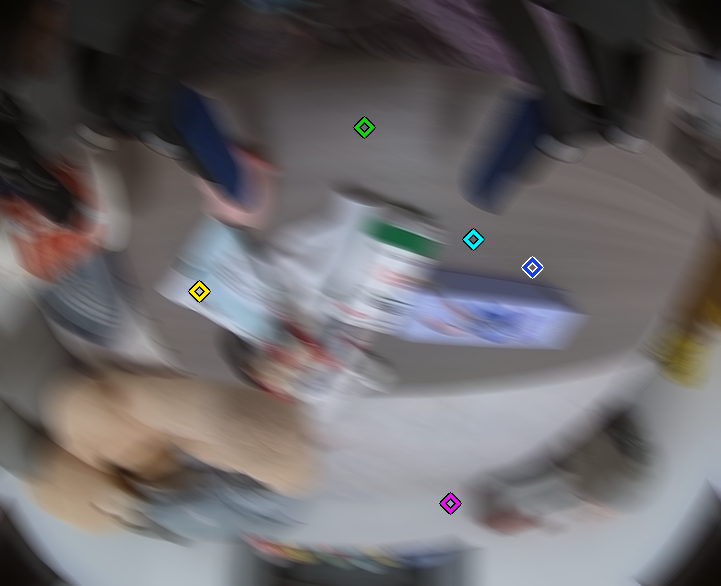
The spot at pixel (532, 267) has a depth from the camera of 0.191 m.
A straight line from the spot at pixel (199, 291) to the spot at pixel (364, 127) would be 0.152 m long.
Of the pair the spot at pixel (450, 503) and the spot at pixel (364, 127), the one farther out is the spot at pixel (450, 503).
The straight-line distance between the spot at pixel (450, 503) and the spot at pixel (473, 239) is 1.806 m.
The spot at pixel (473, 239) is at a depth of 0.179 m.
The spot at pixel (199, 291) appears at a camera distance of 0.171 m.
